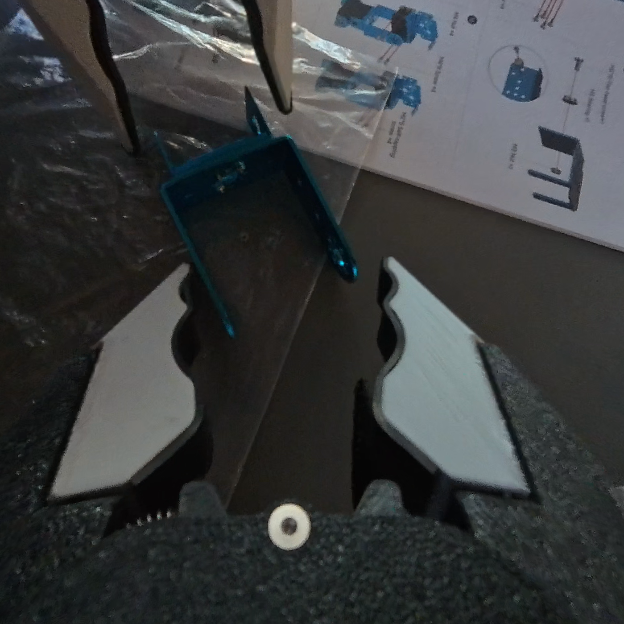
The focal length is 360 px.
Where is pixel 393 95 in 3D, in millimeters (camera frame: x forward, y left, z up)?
(179, -41, 110)

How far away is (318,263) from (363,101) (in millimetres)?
87

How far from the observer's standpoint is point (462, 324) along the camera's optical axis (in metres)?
0.099

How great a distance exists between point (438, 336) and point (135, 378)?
75 millimetres

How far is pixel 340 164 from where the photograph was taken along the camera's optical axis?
0.170 meters

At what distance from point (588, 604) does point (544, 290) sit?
0.510ft

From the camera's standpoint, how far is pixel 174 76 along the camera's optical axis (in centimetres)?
16.3

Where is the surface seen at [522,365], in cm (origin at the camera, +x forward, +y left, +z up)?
(17.2, -9.6, -2.4)

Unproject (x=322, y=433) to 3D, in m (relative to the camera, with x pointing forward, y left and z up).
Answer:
(0.155, -0.004, -0.051)

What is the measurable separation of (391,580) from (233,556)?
0.021 metres

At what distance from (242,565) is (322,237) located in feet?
0.435

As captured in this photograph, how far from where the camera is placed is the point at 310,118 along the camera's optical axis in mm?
171

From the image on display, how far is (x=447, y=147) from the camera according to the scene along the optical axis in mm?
180

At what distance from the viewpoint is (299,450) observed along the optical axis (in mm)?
153

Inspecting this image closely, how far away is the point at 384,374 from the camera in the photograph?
0.084 metres

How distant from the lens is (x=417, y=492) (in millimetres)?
70

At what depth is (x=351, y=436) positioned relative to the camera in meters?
0.157
